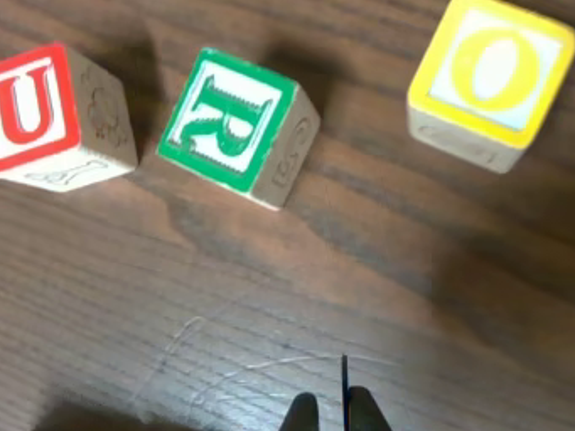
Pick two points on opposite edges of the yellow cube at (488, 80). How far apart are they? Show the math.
Physical span ≈ 2.9 cm
Opposite edges: (428, 52), (548, 109)
Span in the image = √((548 - 428)² + (109 - 52)²) = 133 px
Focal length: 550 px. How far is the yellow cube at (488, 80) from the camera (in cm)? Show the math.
Distance from the camera = focal length × physical span / span in the image = 550 × 2.9 / 133 = 12.0 cm
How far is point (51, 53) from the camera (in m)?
0.143
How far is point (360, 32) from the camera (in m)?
0.159
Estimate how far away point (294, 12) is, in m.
0.164
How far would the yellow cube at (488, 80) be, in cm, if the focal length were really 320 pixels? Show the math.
Distance from the camera = focal length × physical span / span in the image = 320 × 2.9 / 133 = 7.0 cm
